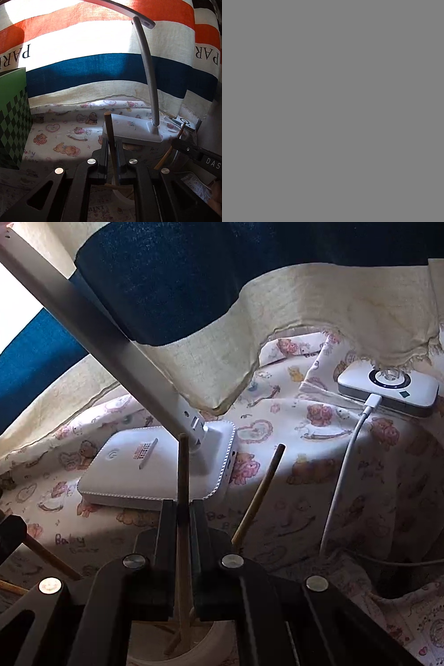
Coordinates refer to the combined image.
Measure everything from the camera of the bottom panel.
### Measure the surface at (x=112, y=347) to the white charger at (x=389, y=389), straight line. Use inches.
That's roughly 8.6 inches.

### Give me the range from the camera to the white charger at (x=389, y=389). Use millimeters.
Estimated at 202 millimeters.

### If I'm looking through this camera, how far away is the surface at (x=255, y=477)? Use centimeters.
Roughly 19.6 centimeters from the viewpoint.

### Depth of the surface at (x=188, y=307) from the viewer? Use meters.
0.113 meters.

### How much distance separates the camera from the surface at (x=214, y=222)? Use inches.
4.4 inches or so.

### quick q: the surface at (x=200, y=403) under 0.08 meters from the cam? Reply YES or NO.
NO.

